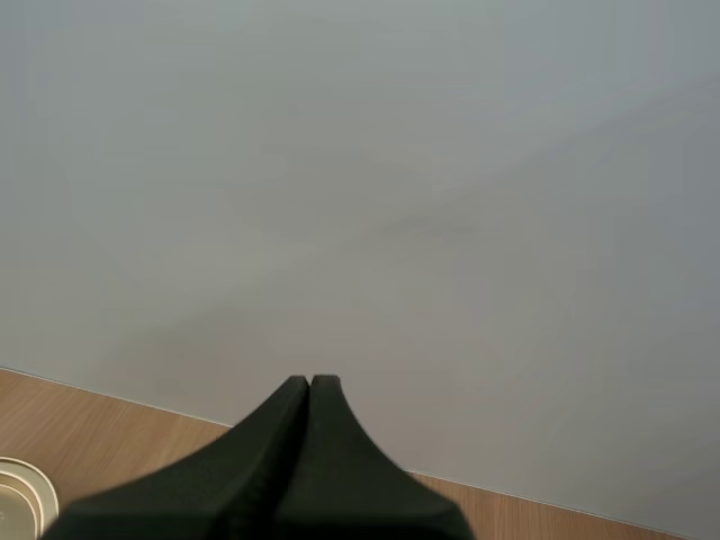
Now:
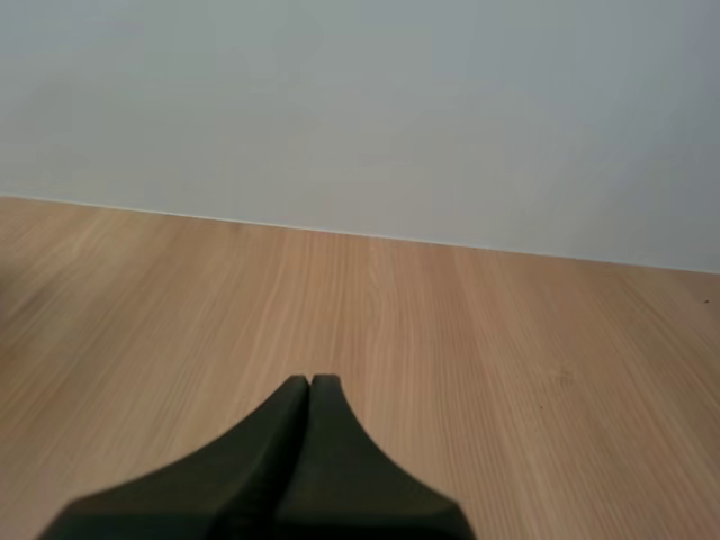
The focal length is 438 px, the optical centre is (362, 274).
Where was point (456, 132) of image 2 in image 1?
[503, 419]
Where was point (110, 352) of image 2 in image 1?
out of view
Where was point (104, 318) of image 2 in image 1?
out of view
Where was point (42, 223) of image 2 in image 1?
[132, 437]
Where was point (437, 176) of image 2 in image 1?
[482, 444]
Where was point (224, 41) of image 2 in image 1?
[290, 334]
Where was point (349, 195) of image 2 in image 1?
[396, 443]
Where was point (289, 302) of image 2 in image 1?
out of view
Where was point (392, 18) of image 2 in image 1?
[444, 339]
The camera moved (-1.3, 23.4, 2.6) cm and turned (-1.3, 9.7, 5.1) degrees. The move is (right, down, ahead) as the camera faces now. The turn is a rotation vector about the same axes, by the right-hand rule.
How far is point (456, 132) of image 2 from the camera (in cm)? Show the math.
Match in image 1: (503, 419)
Lens distortion: small
Without the rotation = (503, 419) rotated by (1.3, -9.7, -5.1) degrees = (435, 393)
Shift in y = 393 - 132 = 261 px
Pixels from centre = 393 - 274 = 119 px
Depth = (focal length × move down - pixels from centre × move ahead) / shift = (438 × 23.4 - 119 × 2.6) / 261 = (10249.2 - 309.4) / 261 = 9939.8 / 261 = 38.1 cm
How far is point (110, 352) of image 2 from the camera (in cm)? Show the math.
Match in image 1: out of view, so can't triangulate
Estimated depth ≈ 28.2 cm
